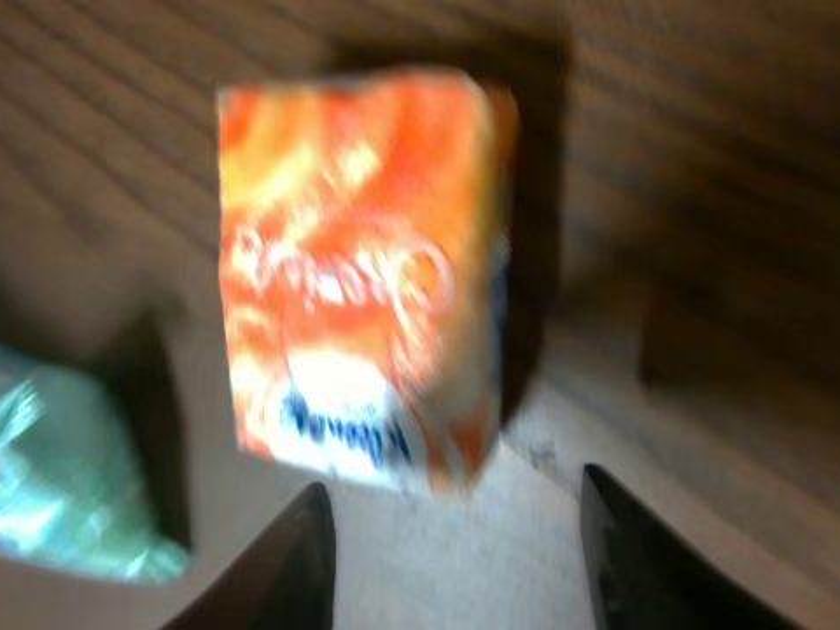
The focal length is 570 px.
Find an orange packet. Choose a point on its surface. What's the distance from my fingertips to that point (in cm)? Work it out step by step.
Where the fingertips would meet: at (436, 521), depth ≈ 9.5 cm
Orange packet: at (357, 287), depth ≈ 10.1 cm
Forward = object depth - fingertip depth = 10.1 - 9.5 = 0.6 cm
Right of the fingertips ≈ -1.4 cm
Down from the fingertips ≈ -3.9 cm
Total distance = √(forward² + right² + down²) = √(0.6² + (-1.4)² + (-3.9)²) = 4.2 cm
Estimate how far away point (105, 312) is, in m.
0.17
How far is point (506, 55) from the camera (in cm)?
10.6
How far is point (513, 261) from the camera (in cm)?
11.5
